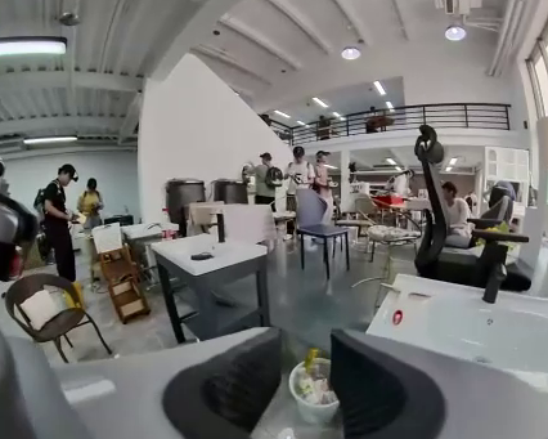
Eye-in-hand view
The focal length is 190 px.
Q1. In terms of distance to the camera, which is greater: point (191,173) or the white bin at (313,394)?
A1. point (191,173)

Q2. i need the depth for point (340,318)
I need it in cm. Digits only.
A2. 109

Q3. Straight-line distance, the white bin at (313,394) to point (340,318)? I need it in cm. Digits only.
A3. 52

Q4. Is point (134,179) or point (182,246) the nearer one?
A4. point (182,246)

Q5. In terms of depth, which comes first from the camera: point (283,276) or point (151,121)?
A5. point (283,276)

